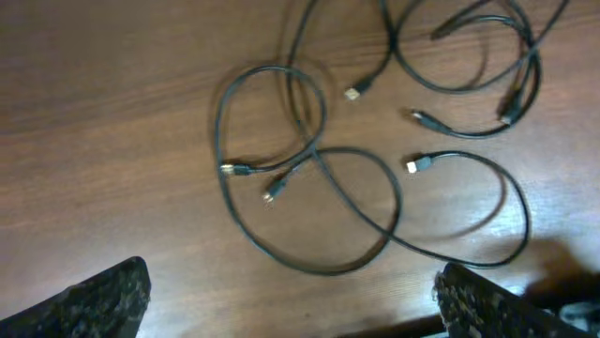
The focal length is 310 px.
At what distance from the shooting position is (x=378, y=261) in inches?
14.46

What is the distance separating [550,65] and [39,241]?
0.656 meters

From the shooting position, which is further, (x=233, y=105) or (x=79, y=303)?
(x=233, y=105)

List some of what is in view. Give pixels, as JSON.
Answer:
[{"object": "cables", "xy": [314, 154]}]

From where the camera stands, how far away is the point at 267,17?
36.6cm

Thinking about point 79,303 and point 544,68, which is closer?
point 79,303

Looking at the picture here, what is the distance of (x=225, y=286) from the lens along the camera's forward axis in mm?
362

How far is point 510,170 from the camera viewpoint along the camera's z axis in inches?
14.66

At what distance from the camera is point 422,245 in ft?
1.211

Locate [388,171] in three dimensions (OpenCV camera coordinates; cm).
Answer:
(10.6, 0.2, 36.7)

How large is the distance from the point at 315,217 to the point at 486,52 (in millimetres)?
293

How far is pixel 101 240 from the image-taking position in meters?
0.358

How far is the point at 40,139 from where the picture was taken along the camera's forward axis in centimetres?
35.7

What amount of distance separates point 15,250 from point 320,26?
448mm

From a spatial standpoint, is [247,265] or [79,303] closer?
[79,303]

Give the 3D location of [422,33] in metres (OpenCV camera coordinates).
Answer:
(0.149, -0.167, 0.371)

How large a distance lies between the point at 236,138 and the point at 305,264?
0.562 feet

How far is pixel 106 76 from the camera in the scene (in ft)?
1.180
